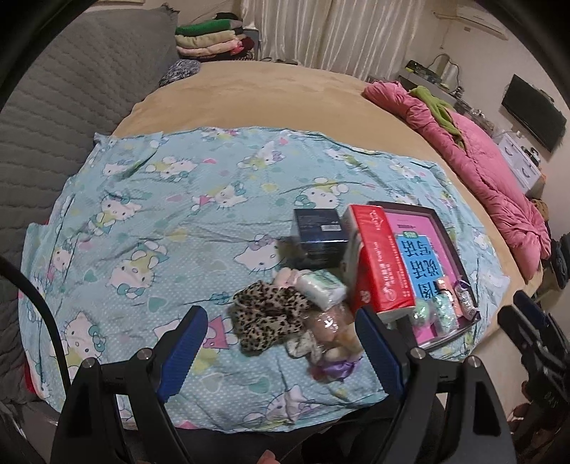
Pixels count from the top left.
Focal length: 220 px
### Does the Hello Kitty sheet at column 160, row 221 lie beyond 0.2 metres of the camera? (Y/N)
Y.

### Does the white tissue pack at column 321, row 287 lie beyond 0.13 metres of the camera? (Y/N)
Y.

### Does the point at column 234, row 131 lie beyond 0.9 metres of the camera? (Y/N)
N.

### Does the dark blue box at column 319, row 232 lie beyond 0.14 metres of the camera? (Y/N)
Y.

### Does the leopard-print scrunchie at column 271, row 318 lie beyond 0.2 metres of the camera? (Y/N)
Y.

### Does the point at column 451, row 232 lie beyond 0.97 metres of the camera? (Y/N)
N.

